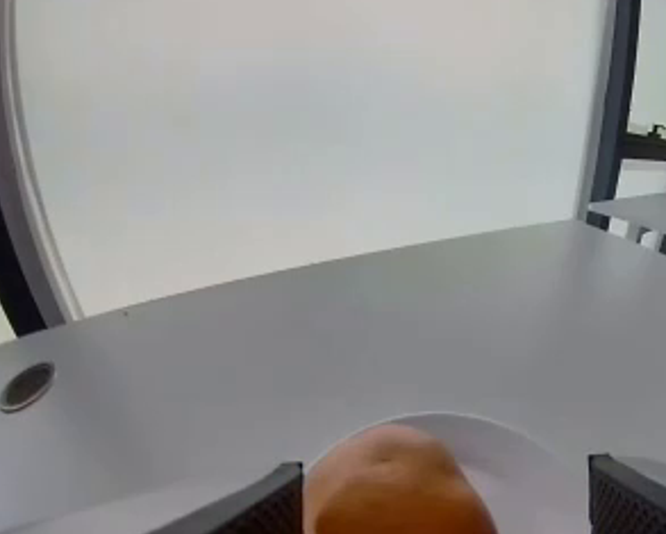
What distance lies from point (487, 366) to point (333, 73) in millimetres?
679

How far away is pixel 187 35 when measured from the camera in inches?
23.66

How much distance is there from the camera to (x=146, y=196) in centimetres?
68.6

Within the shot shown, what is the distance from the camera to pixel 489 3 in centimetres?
70.7

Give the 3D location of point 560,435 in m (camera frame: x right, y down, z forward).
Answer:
(0.141, 0.111, 0.172)

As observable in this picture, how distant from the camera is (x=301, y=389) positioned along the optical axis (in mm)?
257

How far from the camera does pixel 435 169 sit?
0.848 m

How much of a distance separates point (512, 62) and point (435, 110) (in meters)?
0.290

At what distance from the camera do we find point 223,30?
2.019ft

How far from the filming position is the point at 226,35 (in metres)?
0.619

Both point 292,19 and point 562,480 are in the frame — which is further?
point 292,19

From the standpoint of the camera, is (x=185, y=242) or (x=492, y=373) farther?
(x=185, y=242)

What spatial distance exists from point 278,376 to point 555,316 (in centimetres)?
26.3

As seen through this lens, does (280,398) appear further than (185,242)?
No

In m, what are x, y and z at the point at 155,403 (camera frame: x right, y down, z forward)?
(-0.145, 0.102, 0.265)

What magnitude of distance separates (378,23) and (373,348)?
0.715 meters

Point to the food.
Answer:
[444,489]

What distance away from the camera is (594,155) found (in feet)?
3.205
